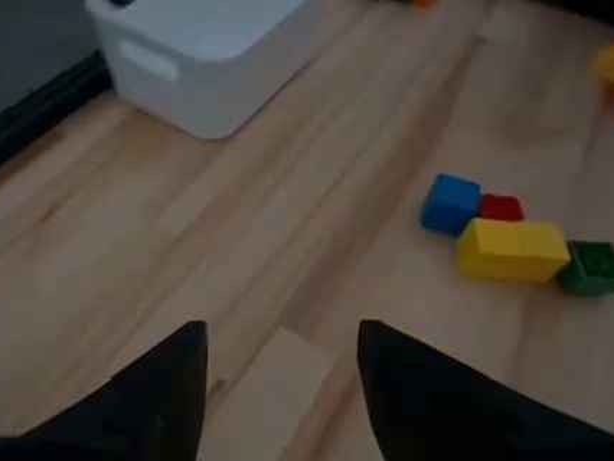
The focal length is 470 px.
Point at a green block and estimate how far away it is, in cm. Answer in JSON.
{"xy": [594, 274], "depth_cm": 30.8}
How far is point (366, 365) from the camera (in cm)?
9.9
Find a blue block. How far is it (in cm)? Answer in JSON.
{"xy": [453, 199], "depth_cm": 33.1}
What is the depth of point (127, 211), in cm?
34.8
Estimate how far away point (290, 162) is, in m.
0.384
